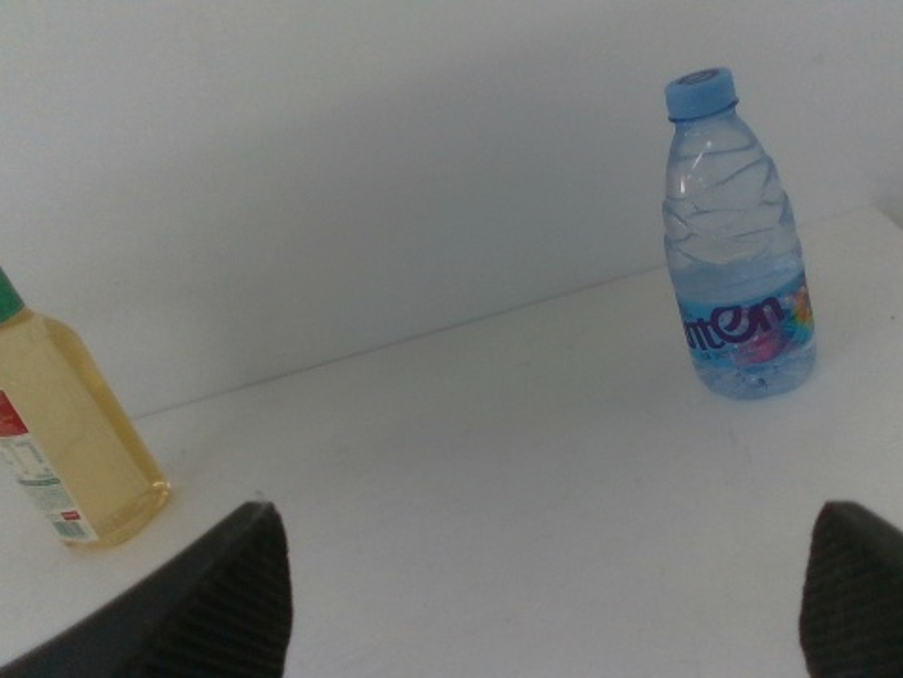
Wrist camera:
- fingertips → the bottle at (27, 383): 446 mm
